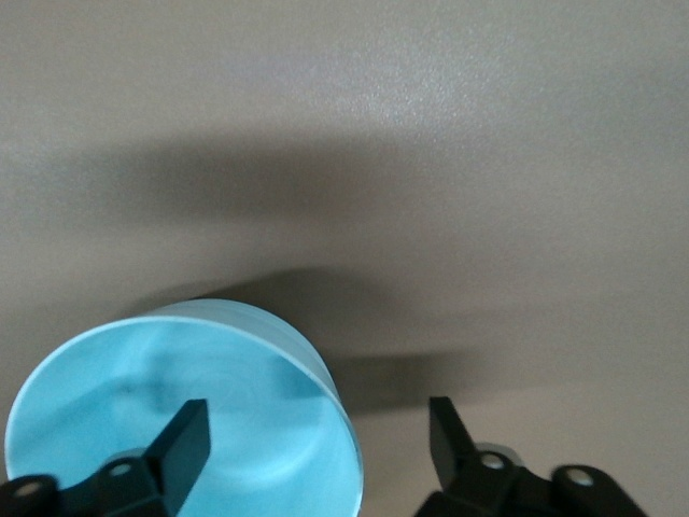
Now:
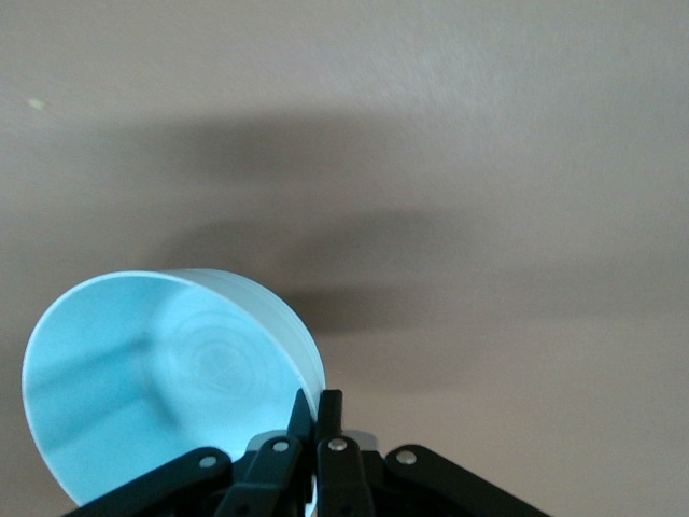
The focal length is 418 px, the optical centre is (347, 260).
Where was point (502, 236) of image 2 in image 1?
[460, 208]
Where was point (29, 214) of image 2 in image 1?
out of view
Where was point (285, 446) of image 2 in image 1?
on the gripper
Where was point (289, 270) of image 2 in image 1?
[153, 282]
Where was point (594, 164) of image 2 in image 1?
[587, 88]
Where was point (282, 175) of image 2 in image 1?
[122, 139]
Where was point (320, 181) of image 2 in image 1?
[179, 144]
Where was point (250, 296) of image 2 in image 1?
moved
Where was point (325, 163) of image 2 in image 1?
[183, 116]
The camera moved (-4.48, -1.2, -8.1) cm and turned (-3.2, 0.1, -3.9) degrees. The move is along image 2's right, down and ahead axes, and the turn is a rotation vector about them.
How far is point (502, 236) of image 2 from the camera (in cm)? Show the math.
Match in image 1: (460, 208)
Lens distortion: small
With the camera's turn undone = (460, 208) rotated by (3.2, -0.1, 3.9) degrees = (464, 192)
Shift in y = 192 - 236 = -44 px
Pixels from centre = 192 - 260 = -68 px
Depth = (focal length × move down - pixels from centre × move ahead) / shift = (418 × (-1.2) - (-68) × (-8.1)) / (-44) = (-501.6 - 550.8) / (-44) = -1052.4 / (-44) = 23.9 cm
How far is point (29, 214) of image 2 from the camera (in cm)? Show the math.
Match in image 1: out of view, so can't triangulate
Depth by eye ≈ 24.3 cm
